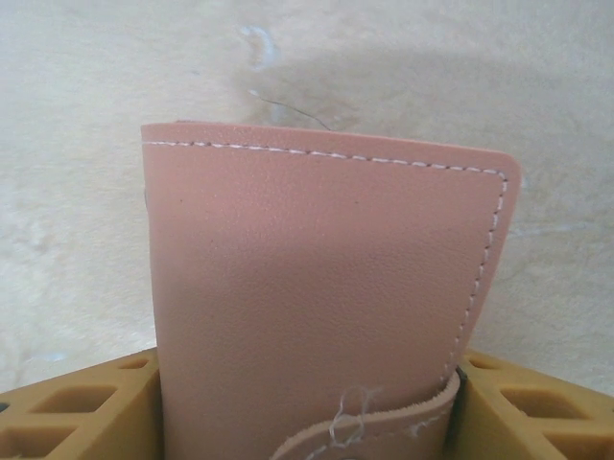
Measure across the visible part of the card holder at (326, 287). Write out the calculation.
Actual span ≈ 5.9 cm
Edges: (153, 290), (487, 290)
Apparent span = 487 − 153 = 334 px
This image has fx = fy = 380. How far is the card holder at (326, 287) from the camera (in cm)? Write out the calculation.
Depth = focal length × actual span ÷ apparent span = 380 × 5.9 ÷ 334 = 6.7 cm
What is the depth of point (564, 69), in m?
0.10
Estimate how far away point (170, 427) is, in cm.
7.4
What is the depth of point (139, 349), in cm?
13.0
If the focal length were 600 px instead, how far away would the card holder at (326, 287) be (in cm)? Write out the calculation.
Depth = focal length × actual span ÷ apparent span = 600 × 5.9 ÷ 334 = 10.6 cm
